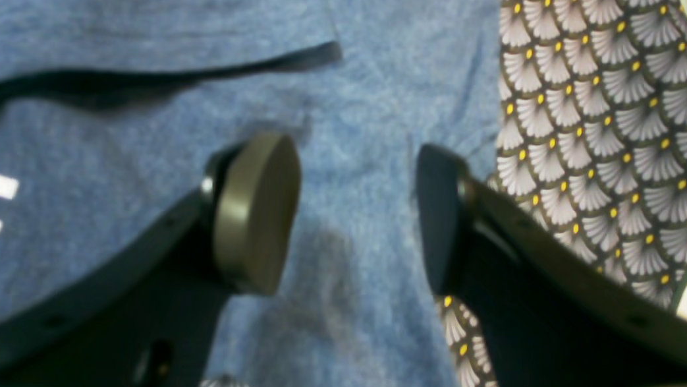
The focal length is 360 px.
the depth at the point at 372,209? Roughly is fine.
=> 7 inches
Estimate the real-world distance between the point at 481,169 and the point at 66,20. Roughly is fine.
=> 8 inches
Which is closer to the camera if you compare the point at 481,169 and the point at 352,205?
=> the point at 352,205
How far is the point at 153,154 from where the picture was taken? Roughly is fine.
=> 5 inches
